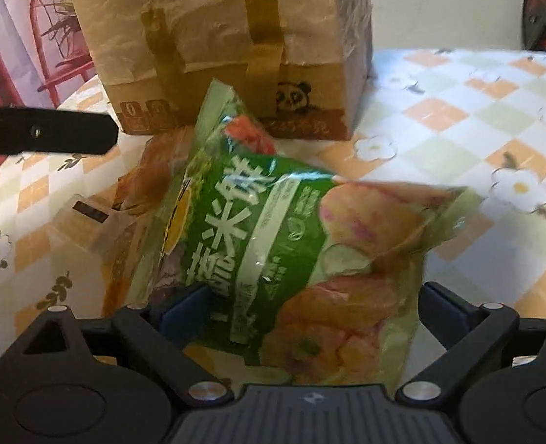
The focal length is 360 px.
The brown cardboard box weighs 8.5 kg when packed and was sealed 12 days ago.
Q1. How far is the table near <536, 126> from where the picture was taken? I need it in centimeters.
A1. about 29.7 cm

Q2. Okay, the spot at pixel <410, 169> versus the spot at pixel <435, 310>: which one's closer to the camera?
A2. the spot at pixel <435, 310>

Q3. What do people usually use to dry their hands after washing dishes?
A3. A kitchen towel

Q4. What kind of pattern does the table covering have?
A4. It has a checked, tile-like pattern with pale flower shapes.

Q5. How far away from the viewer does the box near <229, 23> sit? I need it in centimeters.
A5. about 27.7 cm

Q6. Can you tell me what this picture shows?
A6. A black gripper is near a shiny green and orange wrapped item on a patterned table, with a brown cardboard box behind it.

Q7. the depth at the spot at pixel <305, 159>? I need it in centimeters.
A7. about 33.5 cm

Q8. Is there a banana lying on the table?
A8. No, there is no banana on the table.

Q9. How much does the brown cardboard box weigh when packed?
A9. The brown cardboard box weighs 8.5 kg when packed.

